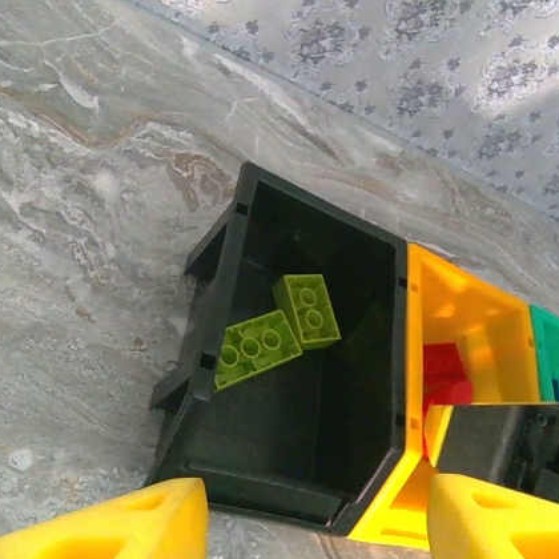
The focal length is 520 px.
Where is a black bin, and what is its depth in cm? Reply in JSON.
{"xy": [298, 443], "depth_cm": 33.2}
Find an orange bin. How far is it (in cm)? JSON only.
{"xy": [455, 308], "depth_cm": 39.0}
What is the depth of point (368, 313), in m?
0.339
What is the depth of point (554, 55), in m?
0.470
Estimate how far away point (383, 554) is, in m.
0.338
